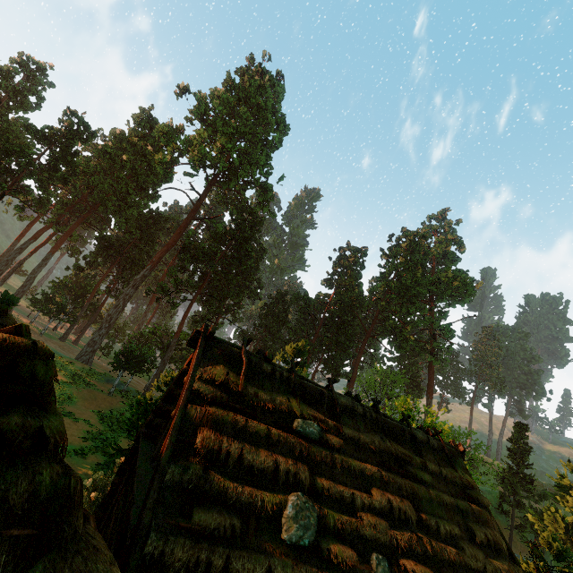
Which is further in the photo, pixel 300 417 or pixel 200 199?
pixel 200 199

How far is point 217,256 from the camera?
44.0 meters

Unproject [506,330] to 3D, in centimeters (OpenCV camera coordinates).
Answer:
(6046, 1219, 7881)

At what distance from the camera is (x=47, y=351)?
4.07m

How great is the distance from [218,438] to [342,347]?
142 ft

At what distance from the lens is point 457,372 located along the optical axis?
238 feet

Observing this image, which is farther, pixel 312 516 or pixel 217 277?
pixel 217 277

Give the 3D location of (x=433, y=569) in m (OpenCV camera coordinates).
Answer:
(3.84, 7.39, 7.48)

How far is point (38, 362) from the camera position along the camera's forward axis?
3926 mm

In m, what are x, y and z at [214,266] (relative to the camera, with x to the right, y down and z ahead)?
(-9.79, -2.74, 38.91)

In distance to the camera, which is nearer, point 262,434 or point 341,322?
point 262,434

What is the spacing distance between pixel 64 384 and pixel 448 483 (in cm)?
2966

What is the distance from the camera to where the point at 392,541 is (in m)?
7.27

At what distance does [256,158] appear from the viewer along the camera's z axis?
37.2 m

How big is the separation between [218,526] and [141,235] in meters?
49.7

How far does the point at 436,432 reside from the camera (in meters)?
12.5

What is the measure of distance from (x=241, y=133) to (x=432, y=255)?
146 feet

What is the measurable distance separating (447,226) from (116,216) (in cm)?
6427

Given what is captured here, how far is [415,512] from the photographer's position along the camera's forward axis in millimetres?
8570

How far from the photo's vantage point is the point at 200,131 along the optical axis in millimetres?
34312

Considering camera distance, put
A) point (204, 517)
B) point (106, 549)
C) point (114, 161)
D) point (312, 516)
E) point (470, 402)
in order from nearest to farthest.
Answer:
point (106, 549), point (204, 517), point (312, 516), point (114, 161), point (470, 402)

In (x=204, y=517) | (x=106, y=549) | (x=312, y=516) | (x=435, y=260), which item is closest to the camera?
(x=106, y=549)

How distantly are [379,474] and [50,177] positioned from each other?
44463 millimetres
